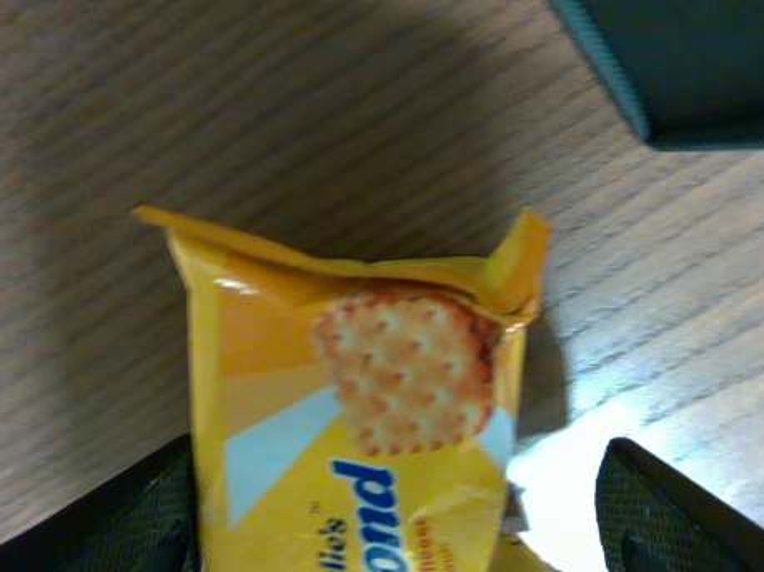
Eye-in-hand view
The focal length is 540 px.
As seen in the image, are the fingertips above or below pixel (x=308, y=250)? In the image, the fingertips are below pixel (x=308, y=250).
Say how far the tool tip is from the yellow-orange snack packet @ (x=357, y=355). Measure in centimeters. From the fingertips, the distance to the yellow-orange snack packet @ (x=357, y=355) comes to 3.1 cm.
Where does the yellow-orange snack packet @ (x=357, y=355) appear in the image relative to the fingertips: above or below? The yellow-orange snack packet @ (x=357, y=355) appears above the fingertips in the image.
